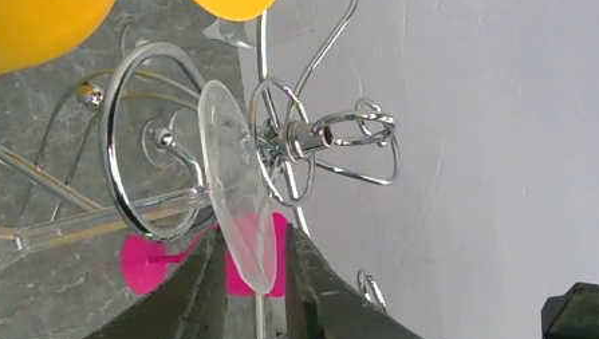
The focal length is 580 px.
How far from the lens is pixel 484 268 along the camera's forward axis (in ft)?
2.651

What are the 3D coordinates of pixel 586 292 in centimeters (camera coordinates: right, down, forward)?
(15.9, 6.8, 33.2)

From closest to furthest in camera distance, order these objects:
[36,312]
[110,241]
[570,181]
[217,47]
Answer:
[36,312] → [110,241] → [570,181] → [217,47]

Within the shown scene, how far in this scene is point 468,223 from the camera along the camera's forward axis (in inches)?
31.92

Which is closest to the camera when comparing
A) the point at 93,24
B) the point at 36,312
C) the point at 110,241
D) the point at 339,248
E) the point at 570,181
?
the point at 93,24

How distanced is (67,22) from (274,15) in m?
0.683

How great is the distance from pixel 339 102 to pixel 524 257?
33.2 centimetres

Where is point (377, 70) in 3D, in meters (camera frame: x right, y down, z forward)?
(0.110, -0.143, 0.841)

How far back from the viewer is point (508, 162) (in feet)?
2.571

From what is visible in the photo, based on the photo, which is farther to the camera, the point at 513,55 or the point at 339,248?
the point at 339,248

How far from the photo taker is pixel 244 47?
34.97 inches

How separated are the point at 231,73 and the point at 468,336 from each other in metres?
0.504

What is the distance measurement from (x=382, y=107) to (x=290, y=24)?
19.2 centimetres

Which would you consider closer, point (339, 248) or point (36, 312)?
point (36, 312)

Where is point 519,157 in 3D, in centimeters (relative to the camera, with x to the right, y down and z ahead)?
(28.6, -1.6, 77.8)

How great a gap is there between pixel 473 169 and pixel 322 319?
0.751 metres

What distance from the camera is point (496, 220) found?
796 millimetres

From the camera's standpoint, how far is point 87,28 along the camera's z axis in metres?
0.249

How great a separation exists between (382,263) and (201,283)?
781 mm

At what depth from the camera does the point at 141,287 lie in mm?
621

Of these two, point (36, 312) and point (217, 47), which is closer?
point (36, 312)

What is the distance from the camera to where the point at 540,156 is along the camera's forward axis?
76.7cm

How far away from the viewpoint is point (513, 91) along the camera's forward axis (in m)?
0.773
